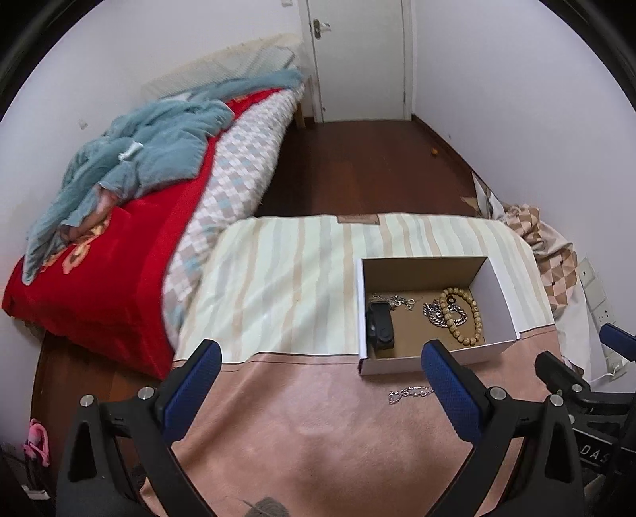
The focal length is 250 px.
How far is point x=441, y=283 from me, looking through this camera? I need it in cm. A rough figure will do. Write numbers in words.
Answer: Thirty-one centimetres
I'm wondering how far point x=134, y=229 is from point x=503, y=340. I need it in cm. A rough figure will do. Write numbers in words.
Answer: Sixty-seven centimetres
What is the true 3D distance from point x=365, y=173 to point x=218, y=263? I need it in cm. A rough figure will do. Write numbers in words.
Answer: One hundred twenty centimetres
